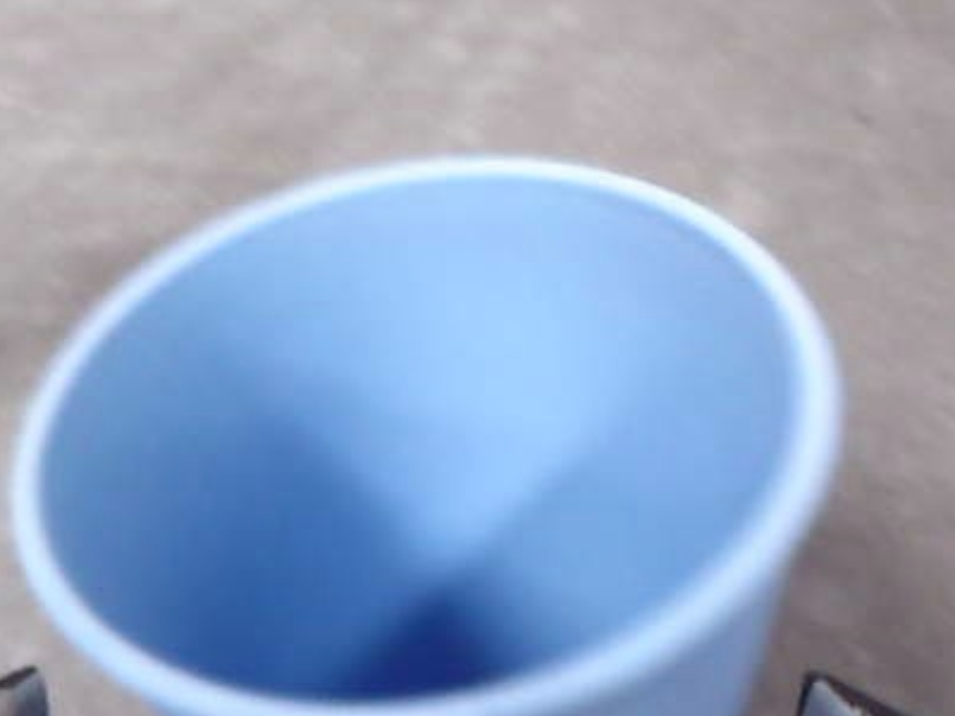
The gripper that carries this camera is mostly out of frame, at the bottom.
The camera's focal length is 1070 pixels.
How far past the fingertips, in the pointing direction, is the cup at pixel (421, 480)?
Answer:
Along the tool axis, the cup at pixel (421, 480) sits beyond the tool tip by 30 mm.
